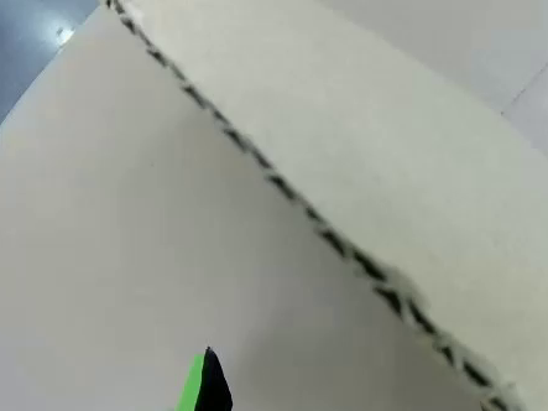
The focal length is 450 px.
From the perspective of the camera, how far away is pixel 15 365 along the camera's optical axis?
0.999 ft

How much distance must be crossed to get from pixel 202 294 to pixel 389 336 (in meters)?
0.112

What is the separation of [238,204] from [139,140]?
0.277 ft

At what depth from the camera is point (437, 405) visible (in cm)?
22.1

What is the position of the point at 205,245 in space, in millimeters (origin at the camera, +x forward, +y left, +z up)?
(267, 41, -24)

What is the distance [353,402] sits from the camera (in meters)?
0.234

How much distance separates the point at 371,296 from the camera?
0.238 metres

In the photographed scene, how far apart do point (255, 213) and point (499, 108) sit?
0.153 m

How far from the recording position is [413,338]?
229 mm

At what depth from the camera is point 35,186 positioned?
0.312 m

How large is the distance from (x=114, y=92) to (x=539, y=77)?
0.280 meters

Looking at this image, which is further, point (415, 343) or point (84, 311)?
point (84, 311)

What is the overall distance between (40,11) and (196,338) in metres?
1.787

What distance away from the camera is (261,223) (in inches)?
10.19

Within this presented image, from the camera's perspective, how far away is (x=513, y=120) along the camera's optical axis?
0.735 feet

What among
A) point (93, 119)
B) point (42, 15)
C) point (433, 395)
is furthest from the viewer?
point (42, 15)

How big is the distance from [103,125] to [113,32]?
7.4 cm

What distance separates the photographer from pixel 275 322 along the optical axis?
0.251 m

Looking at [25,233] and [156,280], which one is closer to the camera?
[156,280]

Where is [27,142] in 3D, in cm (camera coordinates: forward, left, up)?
(31.9, 19.7, 4.9)

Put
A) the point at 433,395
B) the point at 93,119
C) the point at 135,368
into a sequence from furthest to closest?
1. the point at 93,119
2. the point at 135,368
3. the point at 433,395

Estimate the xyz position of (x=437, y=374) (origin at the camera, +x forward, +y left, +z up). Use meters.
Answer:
(0.223, -0.089, -0.093)

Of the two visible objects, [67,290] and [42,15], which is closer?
[67,290]
